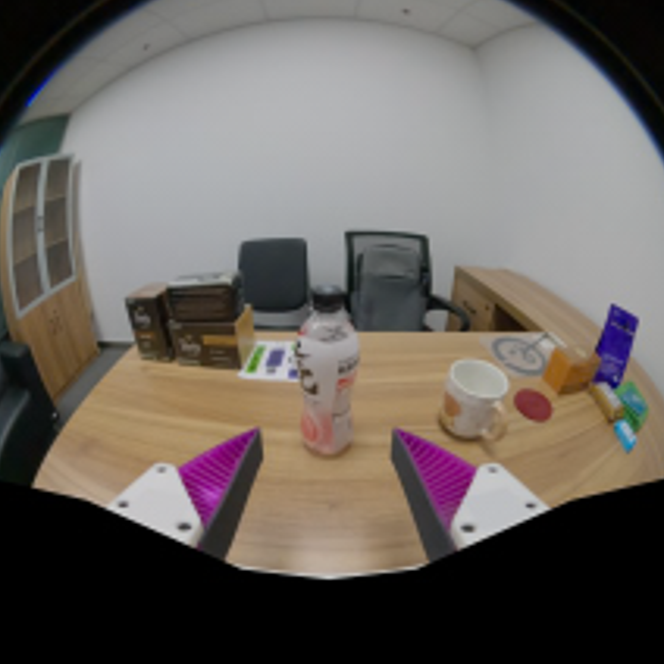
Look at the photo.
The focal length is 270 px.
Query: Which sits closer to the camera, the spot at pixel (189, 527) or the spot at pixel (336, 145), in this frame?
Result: the spot at pixel (189, 527)
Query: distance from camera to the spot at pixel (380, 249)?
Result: around 113.4cm
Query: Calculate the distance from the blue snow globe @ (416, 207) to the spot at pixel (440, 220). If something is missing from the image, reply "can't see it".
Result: can't see it
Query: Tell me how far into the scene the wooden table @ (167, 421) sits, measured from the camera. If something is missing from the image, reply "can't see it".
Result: around 35.8cm
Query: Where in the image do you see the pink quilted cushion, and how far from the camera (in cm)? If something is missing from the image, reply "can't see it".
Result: can't see it
